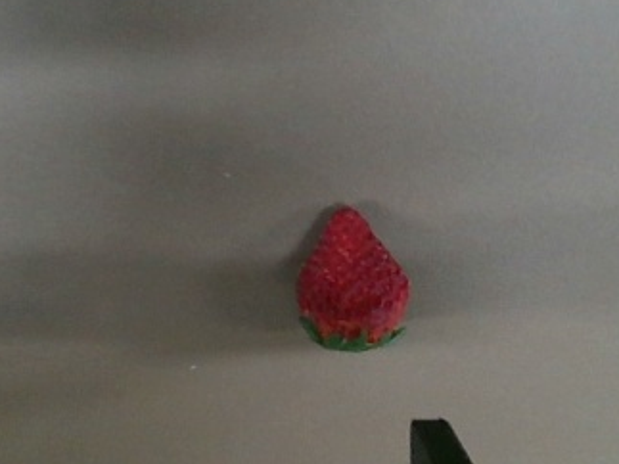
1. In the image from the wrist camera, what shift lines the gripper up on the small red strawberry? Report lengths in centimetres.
4.2 cm to the right, 2.0 cm up
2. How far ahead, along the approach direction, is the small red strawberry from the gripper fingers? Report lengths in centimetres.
About 4.2 cm
